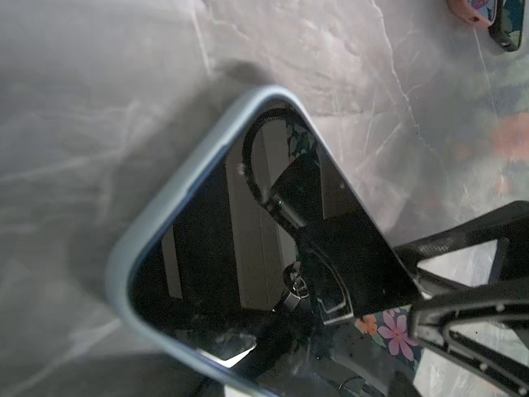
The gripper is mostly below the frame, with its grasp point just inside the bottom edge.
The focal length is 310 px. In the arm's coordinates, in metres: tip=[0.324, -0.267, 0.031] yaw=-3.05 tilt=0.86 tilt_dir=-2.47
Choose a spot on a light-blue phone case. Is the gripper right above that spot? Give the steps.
Light-blue phone case: pixel (137, 242)
Where the gripper would land: (277, 375)
Error right in the image ~ -0.041 m
Error up in the image ~ 0.046 m
Image right, in the arm's axes = (cos(yaw), sin(yaw)) = (cos(-3.05), sin(-3.05)) = (-0.996, -0.091)
Image up, in the arm's axes = (-sin(yaw), cos(yaw)) = (0.091, -0.996)
Move = error right * image right + error up * image up = -0.041 * (-0.996, -0.091) + 0.046 * (0.091, -0.996) = (0.045, -0.042) m
Target = tip + move = (0.324, -0.267) + (0.045, -0.042) = (0.369, -0.309) m
Length of the move = sqrt(0.045**2 + (-0.042)**2) = 0.062 m
Lined up (within 0.02 m)? 0.062 >= 0.02, so no
